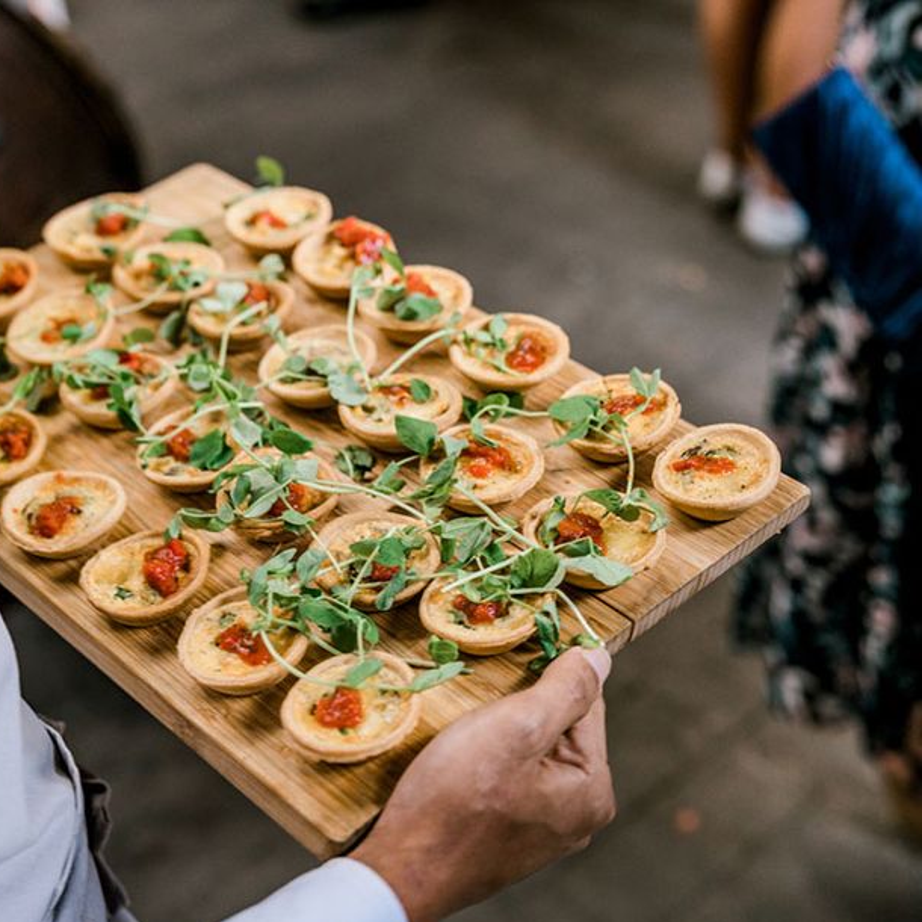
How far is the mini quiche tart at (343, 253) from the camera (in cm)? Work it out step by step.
Edges: (309, 288), (377, 224)
True size ≈ 4.3 cm
Size in the image = √((377 - 309)² + (288 - 224)²) = 93 px
Focal length ≈ 1370 px
Distance from the camera = focal length × true size / size in the image = 1370 × 4.3 / 93 = 63.3 cm
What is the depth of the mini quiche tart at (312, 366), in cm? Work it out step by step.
Edges: (257, 367), (375, 366)
True size ≈ 5.0 cm
Size in the image = √((375 - 257)² + (367 - 366)²) = 118 px
Distance from the camera = focal length × true size / size in the image = 1370 × 5.0 / 118 = 58.1 cm
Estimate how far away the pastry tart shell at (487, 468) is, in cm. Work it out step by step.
Edges: (454, 468), (545, 468)
True size ≈ 3.5 cm
Size in the image = 545 - 454 = 91 px
Distance from the camera = focal length × true size / size in the image = 1370 × 3.5 / 91 = 52.7 cm
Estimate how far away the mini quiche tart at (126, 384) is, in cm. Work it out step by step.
Edges: (58, 386), (179, 386)
True size ≈ 5.2 cm
Size in the image = 179 - 58 = 121 px
Distance from the camera = focal length × true size / size in the image = 1370 × 5.2 / 121 = 58.9 cm
